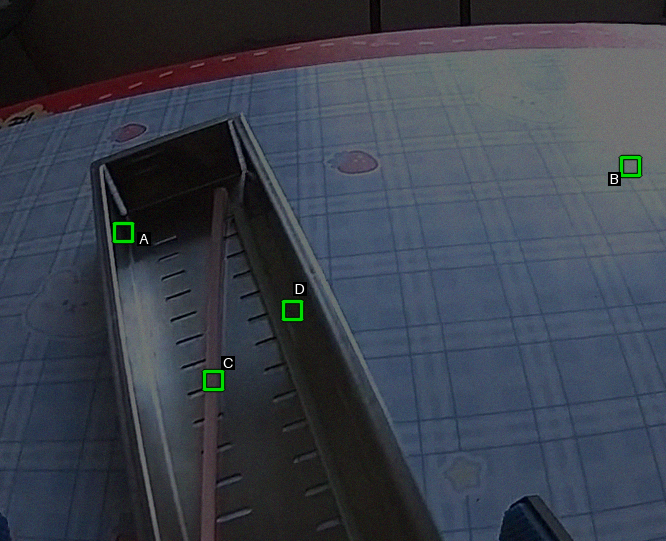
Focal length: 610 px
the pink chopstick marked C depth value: 28 centimeters
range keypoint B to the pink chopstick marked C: 29 centimeters
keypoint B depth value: 36 centimeters
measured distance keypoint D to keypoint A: 12 centimeters
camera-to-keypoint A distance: 34 centimeters
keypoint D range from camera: 30 centimeters
